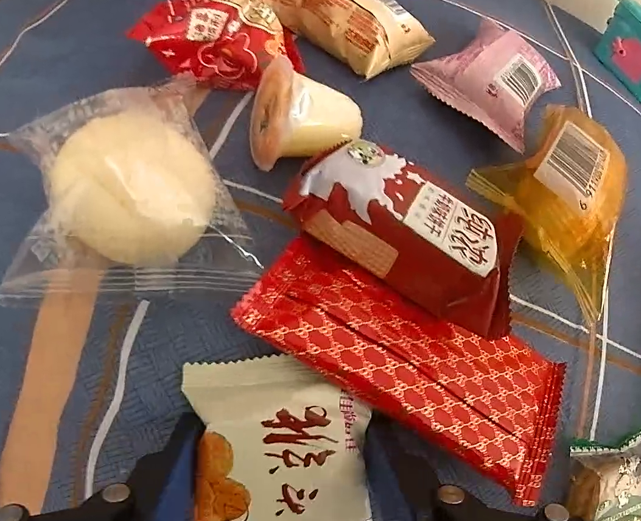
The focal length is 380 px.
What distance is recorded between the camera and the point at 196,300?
0.128m

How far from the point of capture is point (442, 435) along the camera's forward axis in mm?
100

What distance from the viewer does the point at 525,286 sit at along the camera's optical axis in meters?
0.145

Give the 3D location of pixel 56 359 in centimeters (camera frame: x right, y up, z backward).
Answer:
(-10.0, -3.4, -11.2)

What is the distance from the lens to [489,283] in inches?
4.18

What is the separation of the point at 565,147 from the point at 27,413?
236 millimetres

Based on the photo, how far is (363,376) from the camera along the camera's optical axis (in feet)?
0.345

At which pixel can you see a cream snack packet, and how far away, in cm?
(280,494), 8.9 cm

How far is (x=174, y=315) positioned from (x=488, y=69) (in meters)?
0.178

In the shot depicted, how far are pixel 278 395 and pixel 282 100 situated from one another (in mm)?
98

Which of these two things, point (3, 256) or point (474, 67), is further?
point (474, 67)

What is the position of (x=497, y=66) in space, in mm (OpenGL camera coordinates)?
(88, 98, -152)

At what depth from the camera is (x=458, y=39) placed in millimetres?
206

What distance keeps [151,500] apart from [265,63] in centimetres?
16.8

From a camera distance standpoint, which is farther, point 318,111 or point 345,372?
point 318,111

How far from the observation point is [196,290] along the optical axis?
12.9 centimetres

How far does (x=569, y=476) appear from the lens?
0.379 ft
